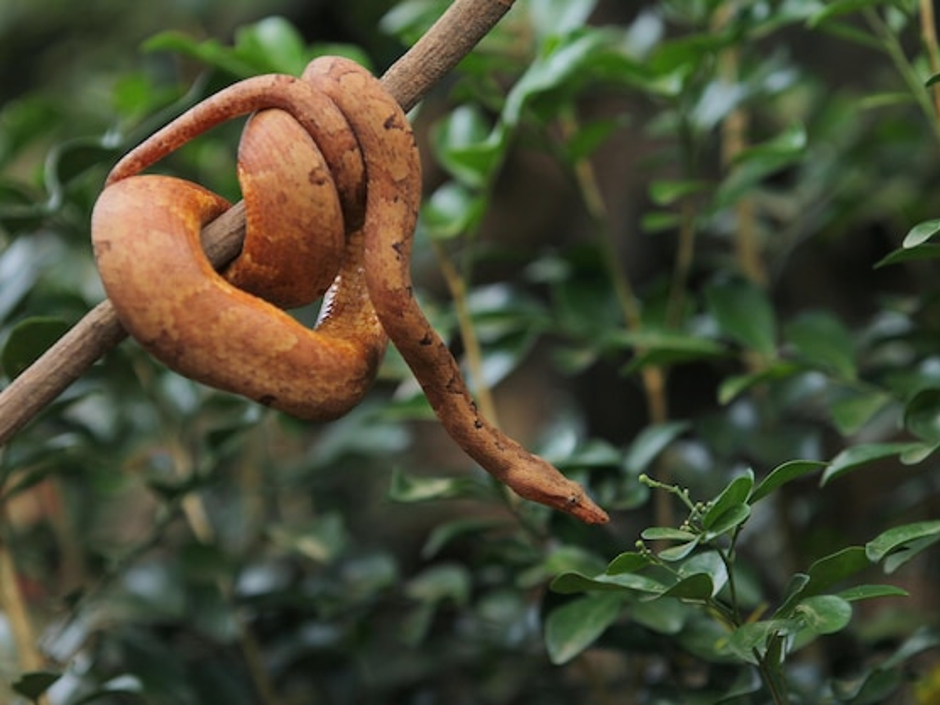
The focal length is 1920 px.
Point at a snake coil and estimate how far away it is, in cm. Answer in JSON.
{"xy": [300, 256], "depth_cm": 64.0}
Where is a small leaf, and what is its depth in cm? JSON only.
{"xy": [932, 254], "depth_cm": 74.0}
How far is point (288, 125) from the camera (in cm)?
64.3
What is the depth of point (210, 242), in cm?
64.4
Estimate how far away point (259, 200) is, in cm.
63.3
